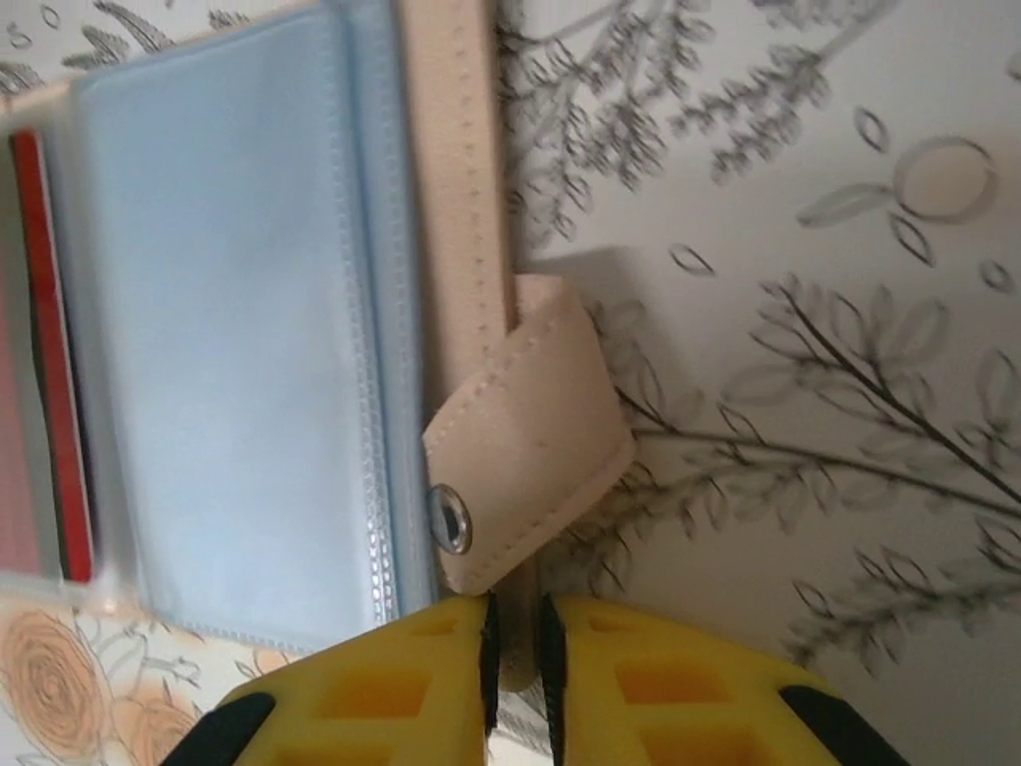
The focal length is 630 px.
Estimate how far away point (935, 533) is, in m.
0.072
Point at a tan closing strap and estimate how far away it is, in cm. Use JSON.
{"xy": [530, 439], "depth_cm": 8.2}
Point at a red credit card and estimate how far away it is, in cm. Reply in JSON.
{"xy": [43, 278], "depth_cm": 13.8}
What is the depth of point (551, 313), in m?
0.081
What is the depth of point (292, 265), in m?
0.105
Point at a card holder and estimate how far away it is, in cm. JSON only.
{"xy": [232, 184], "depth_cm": 11.2}
